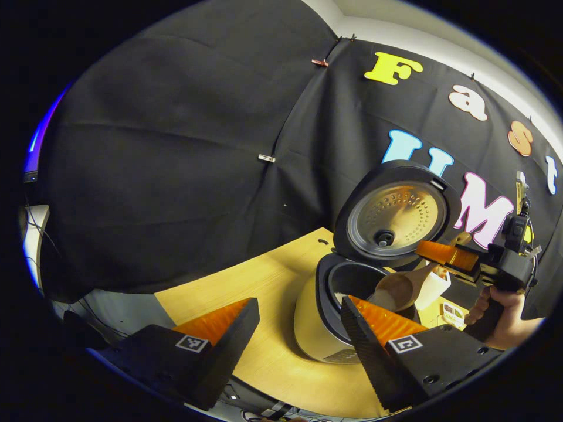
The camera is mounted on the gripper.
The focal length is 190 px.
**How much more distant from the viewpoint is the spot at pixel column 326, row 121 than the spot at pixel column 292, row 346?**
roughly 585mm

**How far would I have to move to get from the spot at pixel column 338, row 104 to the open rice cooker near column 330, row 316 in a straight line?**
roughly 1030mm

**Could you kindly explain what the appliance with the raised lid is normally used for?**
It is normally used for cooking rice.

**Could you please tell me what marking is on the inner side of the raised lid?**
Many small holes

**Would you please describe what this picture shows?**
A fisheye view shows an open rice cooker on a wooden table, with gripper jaws in the foreground, a hand holding another device at the right, and colourful letters on a black cloth backdrop.

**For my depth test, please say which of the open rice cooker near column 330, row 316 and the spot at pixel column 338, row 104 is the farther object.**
the spot at pixel column 338, row 104

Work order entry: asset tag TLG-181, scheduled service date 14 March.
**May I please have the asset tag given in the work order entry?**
The asset tag is TLG-181.

